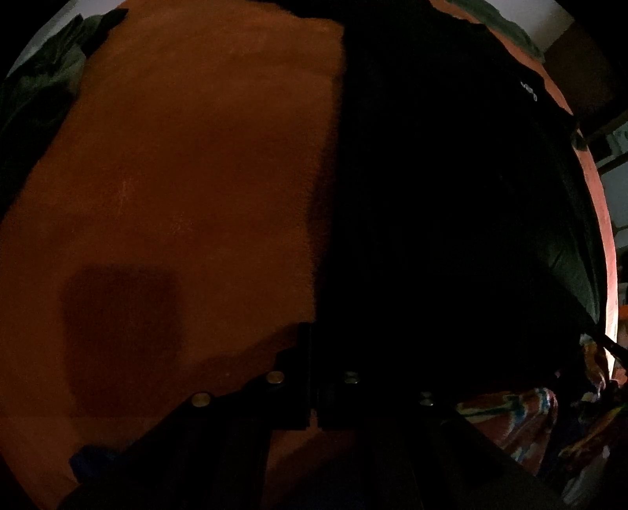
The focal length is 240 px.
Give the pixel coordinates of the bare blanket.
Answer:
(176, 156)

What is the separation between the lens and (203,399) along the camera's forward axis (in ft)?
0.227
